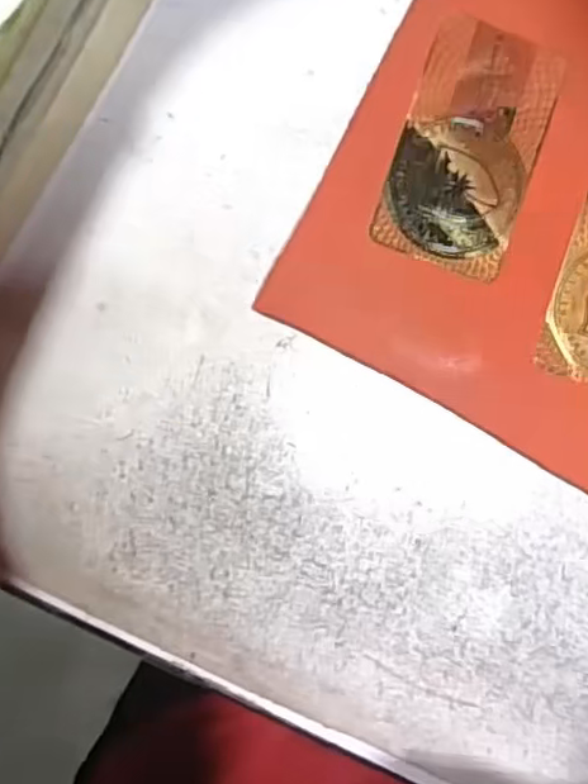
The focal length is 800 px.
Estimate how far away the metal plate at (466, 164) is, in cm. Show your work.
Endpoints: (508, 32), (428, 261)
Physical size: about 8.6 cm
Size in pixels = sqrt((508 - 428)^2 + (261 - 32)^2) = 243 px
Distance from the camera = focal length * physical size / size in pixels = 800 * 8.6 / 243 = 28.3 cm
